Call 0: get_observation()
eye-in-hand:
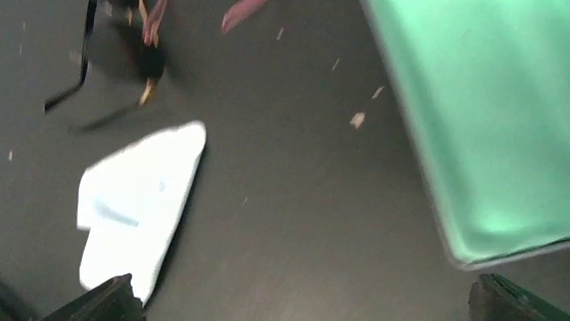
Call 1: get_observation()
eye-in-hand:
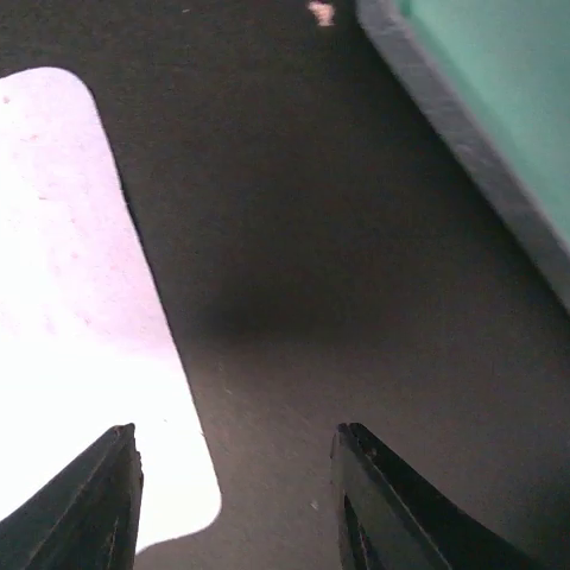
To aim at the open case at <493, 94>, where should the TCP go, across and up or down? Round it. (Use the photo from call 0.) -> You'd go 9 centimetres to the right and 2 centimetres up.
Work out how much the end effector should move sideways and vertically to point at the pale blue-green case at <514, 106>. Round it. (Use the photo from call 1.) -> I'd say 7 centimetres to the right and 6 centimetres up.
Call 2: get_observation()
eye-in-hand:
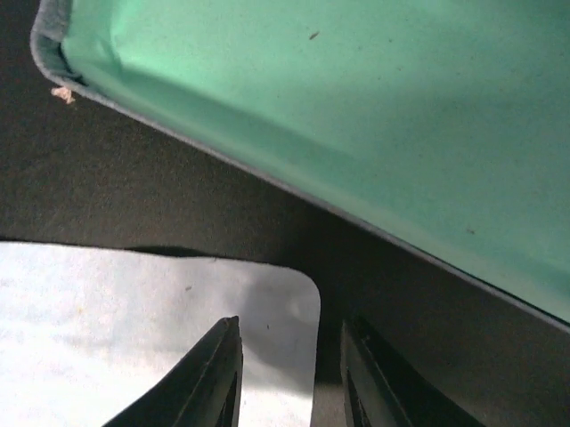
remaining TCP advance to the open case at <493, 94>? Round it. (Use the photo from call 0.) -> I'd say 11 centimetres.
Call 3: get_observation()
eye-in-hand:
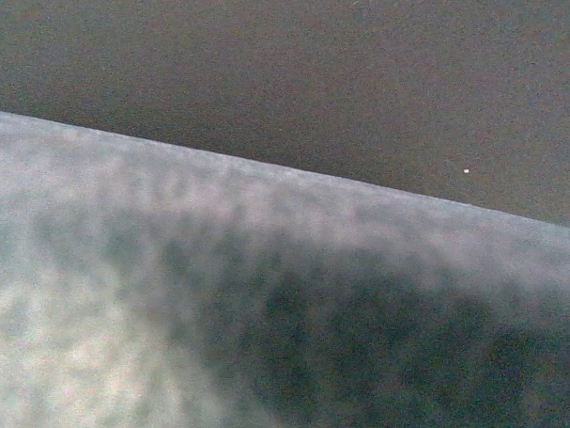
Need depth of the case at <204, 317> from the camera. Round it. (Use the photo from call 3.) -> Looks like 6 centimetres.
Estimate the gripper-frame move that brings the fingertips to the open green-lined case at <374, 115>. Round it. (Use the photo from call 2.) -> Looks like 2 centimetres to the right, 6 centimetres up and 2 centimetres forward.
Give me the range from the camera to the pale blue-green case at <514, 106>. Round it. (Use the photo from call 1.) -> I'd estimate 12 centimetres.
